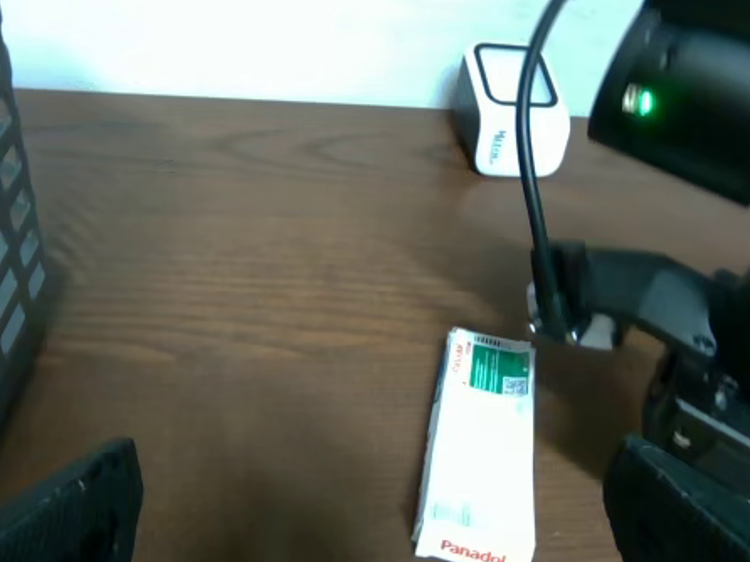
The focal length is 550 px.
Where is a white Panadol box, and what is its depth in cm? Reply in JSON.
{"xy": [476, 503], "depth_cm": 25.6}
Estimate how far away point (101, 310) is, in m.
0.341
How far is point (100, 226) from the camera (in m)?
0.398
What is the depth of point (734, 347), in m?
0.196
